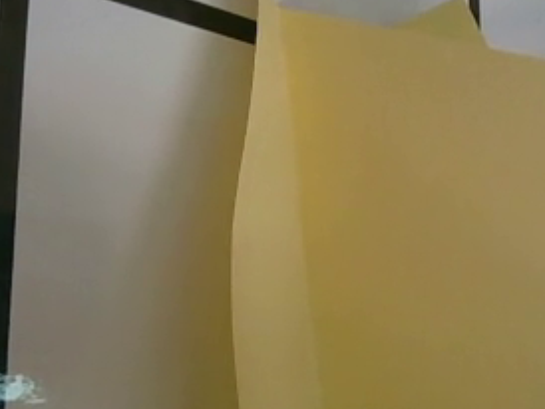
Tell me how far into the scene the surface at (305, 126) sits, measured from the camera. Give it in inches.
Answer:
4.9 inches
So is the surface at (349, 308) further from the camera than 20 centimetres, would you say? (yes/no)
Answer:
no
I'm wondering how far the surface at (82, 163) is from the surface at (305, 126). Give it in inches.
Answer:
1.5 inches
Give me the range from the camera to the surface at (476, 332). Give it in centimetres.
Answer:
11.8 centimetres
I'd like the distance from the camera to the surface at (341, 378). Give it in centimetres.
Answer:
12.1 centimetres
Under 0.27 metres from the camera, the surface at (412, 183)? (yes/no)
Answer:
yes
